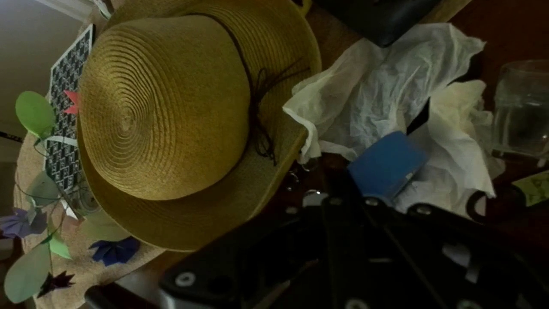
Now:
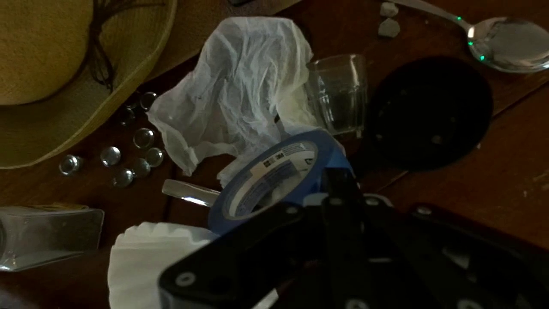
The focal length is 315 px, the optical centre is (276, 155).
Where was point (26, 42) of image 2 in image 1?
[211, 137]
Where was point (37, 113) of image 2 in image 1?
[216, 194]
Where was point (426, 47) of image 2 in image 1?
out of view
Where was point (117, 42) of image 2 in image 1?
[271, 115]
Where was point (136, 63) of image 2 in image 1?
[291, 129]
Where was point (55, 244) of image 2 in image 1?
out of view
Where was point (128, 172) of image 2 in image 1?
hidden
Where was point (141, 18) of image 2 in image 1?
[288, 88]
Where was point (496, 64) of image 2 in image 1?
out of view
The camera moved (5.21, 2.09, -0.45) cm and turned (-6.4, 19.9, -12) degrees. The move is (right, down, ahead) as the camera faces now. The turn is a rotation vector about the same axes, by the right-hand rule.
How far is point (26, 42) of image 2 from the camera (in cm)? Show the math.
Match in image 1: (211, 137)
Lens distortion: small
Corrected for the turn = (211, 137) rotated by (6.4, -19.9, 12) degrees = (92, 68)
Shift in x = 92 - 26 = 66 px
Pixels from centre = 92 - 276 = -184 px
Depth = (focal length · move right - pixels from centre · move ahead) / shift = (315 · 5.21 - (-184) · (-0.45)) / 66 = (1641.15 - 82.8) / 66 = 1558.35 / 66 = 23.6 cm
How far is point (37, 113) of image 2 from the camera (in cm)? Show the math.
Match in image 1: (216, 194)
Lens distortion: small
Corrected for the turn = (216, 194) rotated by (6.4, -19.9, 12) degrees = (86, 134)
Shift in x = 86 - 37 = 49 px
Pixels from centre = 86 - 276 = -190 px
Depth = (focal length · move right - pixels from centre · move ahead) / shift = (315 · 5.21 - (-190) · (-0.45)) / 49 = (1641.15 - 85.5) / 49 = 1555.65 / 49 = 31.7 cm
